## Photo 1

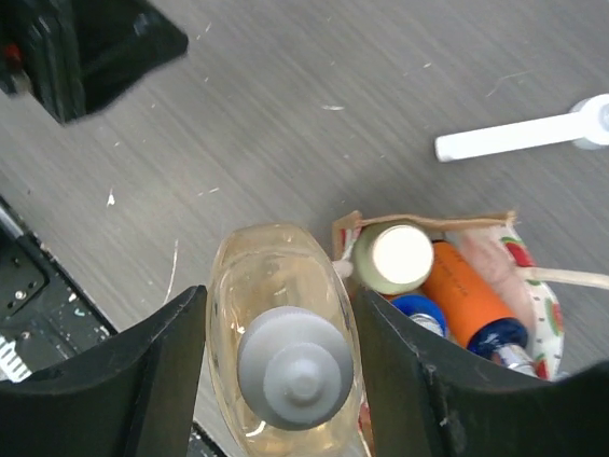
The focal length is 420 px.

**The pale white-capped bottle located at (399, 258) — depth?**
34.2 cm

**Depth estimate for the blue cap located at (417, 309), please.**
35.8 cm

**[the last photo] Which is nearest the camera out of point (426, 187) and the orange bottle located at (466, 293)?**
The orange bottle located at (466, 293)

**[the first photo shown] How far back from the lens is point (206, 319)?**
14.1 cm

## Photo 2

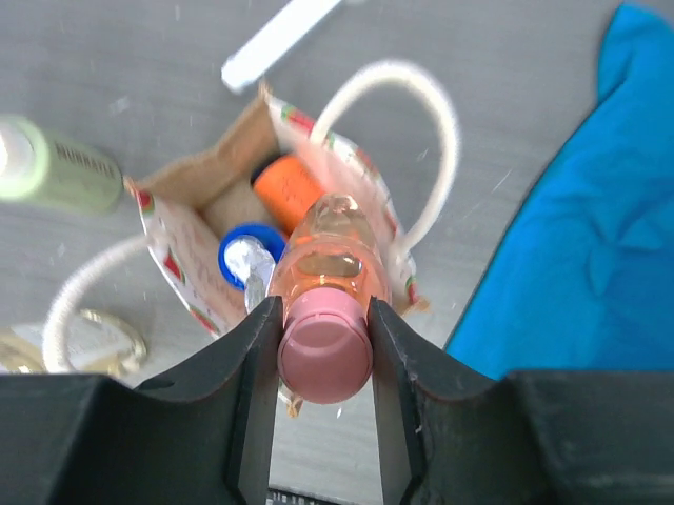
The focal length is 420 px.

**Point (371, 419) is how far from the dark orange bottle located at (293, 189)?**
26.3 cm

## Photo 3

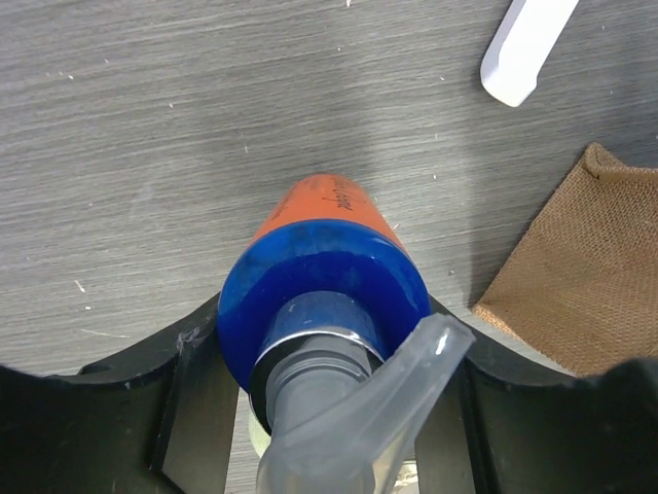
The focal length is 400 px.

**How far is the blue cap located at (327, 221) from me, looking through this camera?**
11.2 cm

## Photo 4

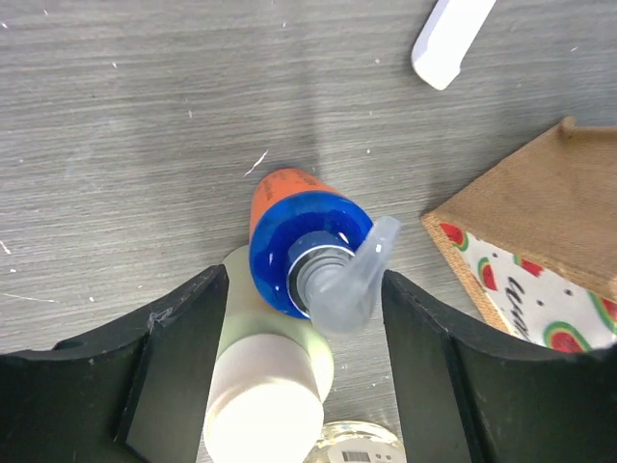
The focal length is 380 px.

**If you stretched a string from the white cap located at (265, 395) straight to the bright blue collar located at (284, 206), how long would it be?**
7.2 cm

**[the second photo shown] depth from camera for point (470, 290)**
45.6 cm

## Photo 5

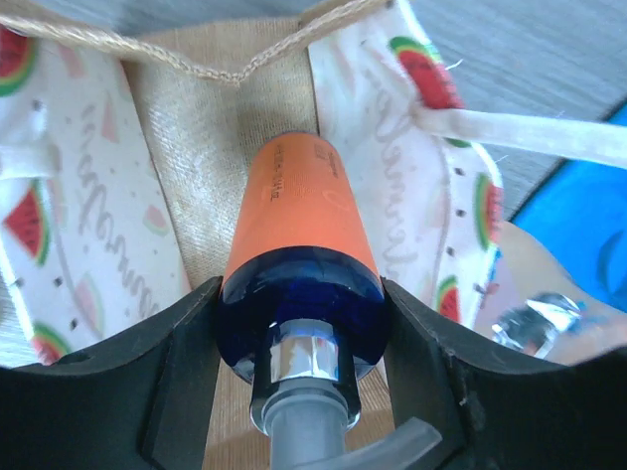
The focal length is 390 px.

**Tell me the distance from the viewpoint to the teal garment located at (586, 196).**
31.7 cm

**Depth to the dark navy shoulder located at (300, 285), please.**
10.9 cm

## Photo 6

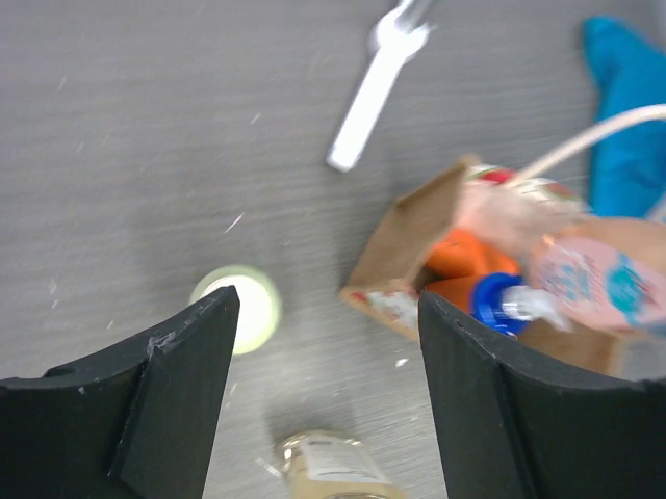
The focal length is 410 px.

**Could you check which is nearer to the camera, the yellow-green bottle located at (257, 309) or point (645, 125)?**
The yellow-green bottle located at (257, 309)

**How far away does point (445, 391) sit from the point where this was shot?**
11.3 cm

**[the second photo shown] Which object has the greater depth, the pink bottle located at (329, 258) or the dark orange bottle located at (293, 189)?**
The dark orange bottle

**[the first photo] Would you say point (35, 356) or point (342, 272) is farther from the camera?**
Point (35, 356)

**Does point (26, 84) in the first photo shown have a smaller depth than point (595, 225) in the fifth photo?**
Yep

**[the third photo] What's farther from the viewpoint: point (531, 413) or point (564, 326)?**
Point (564, 326)

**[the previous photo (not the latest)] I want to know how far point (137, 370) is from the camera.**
7.2 cm

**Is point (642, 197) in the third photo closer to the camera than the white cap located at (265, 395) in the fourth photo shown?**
Nope

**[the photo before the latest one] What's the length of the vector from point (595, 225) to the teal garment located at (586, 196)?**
3.1 cm

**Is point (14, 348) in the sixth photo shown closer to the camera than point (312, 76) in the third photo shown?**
Nope

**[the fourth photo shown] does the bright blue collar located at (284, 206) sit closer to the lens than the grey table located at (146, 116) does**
Yep

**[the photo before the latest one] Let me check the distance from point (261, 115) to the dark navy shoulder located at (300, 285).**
17.4 cm

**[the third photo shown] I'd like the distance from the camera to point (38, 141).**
27.0 cm

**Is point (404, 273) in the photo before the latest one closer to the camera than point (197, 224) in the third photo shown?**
Yep

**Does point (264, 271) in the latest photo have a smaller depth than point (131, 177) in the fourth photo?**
Nope

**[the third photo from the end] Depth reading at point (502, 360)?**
5.9 cm

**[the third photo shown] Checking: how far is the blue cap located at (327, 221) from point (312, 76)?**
18.1 cm

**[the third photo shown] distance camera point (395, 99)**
26.4 cm

